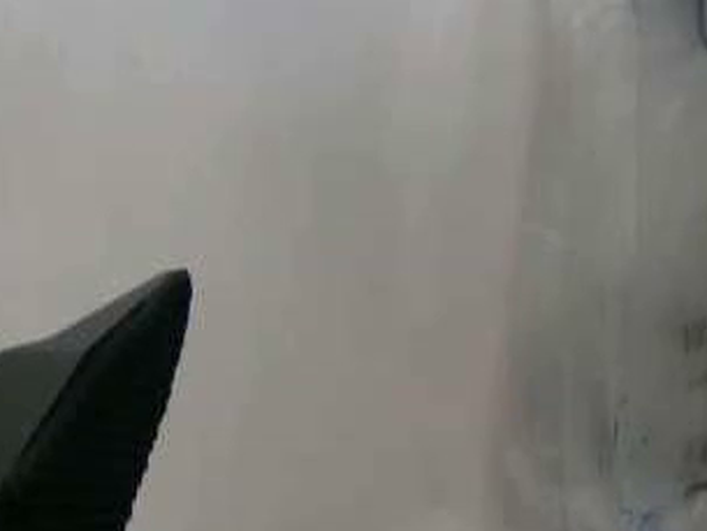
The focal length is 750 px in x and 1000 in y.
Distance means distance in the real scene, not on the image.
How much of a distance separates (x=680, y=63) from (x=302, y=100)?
8.62 inches

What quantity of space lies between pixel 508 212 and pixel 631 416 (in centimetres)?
12.4

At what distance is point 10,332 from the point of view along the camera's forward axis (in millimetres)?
519

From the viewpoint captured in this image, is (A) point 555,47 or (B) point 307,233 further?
(B) point 307,233

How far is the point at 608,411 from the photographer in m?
0.423

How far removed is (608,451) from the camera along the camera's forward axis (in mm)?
425

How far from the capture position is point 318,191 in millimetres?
486

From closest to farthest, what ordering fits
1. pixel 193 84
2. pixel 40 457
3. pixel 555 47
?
pixel 40 457
pixel 555 47
pixel 193 84

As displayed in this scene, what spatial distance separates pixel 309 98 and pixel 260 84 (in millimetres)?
30

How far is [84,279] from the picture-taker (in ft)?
1.663

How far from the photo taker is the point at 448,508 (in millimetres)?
551

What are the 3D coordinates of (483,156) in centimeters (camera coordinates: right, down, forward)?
(8.3, -5.1, 47.5)

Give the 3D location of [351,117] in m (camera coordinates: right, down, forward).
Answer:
(0.000, -0.068, 0.471)

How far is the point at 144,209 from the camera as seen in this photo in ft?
1.615

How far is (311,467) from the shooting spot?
1.781 feet

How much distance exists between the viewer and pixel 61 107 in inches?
18.73

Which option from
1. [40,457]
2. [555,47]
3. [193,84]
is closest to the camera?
[40,457]

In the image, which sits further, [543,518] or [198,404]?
[198,404]

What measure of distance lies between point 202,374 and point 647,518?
29.6 centimetres

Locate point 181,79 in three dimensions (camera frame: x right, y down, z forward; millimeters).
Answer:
(-101, -83, 469)

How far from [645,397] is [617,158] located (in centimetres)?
10.8

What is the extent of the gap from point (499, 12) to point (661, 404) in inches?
7.84
